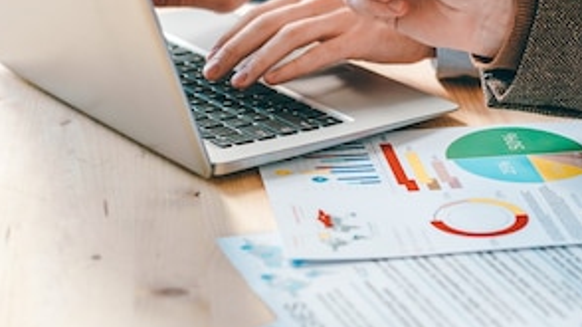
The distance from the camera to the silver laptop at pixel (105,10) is 1.29 metres.
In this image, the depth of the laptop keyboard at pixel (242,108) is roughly 1.41 metres.
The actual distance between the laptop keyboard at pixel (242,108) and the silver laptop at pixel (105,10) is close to 0.16 metres.
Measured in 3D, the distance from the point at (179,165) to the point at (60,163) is 0.08 metres.
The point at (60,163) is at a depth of 1.35 metres.
